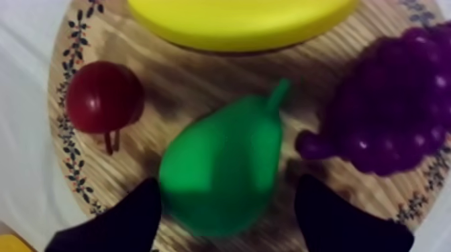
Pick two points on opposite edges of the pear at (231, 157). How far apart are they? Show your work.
Physical size ≈ 6.0 cm
Endpoints: (166, 149), (278, 163)
Size in the image = √((278 − 166)² + (163 − 149)²) = 113 px
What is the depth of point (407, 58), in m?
0.100
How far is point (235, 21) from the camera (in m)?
0.125
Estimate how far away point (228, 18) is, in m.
0.125
